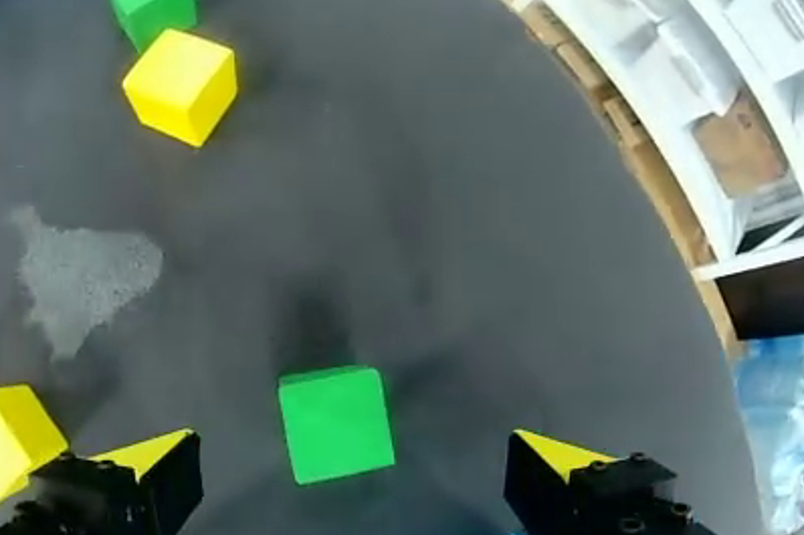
Estimate the green cube's real width, not how big it looks in the image.
=> About 30 millimeters.
